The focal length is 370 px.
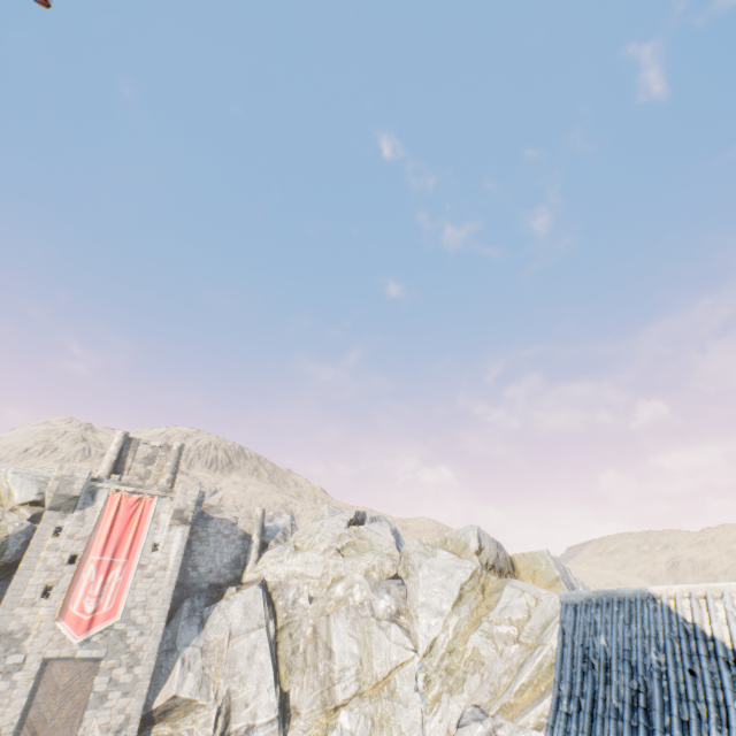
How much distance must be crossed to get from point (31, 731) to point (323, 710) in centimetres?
1582

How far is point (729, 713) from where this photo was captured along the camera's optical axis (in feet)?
13.7

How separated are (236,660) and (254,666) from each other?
1382mm

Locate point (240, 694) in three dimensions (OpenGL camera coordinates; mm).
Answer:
(-8314, -21332, -24078)

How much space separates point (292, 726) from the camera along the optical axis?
2298cm

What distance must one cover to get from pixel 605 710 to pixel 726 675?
154 centimetres

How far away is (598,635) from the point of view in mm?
5891

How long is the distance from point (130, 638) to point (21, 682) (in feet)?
16.8

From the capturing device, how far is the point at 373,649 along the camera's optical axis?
23953 mm

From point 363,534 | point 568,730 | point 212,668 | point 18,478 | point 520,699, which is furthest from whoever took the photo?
point 363,534

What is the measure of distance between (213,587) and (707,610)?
33622 mm

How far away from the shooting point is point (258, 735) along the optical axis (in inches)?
884

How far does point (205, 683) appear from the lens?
2428 cm

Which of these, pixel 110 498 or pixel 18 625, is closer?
pixel 18 625

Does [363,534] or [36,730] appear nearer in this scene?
[36,730]

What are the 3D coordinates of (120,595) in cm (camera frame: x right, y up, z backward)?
(-1637, -1501, -2431)

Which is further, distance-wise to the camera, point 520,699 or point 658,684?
point 520,699

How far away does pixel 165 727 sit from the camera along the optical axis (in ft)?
75.0

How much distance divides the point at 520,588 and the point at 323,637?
14.1 metres

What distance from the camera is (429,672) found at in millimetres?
21719

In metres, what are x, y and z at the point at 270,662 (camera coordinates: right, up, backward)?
(-6.70, -20.34, -25.38)

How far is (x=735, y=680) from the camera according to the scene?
173 inches

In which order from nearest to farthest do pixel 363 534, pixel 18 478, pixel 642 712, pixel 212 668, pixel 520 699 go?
pixel 642 712
pixel 520 699
pixel 212 668
pixel 18 478
pixel 363 534
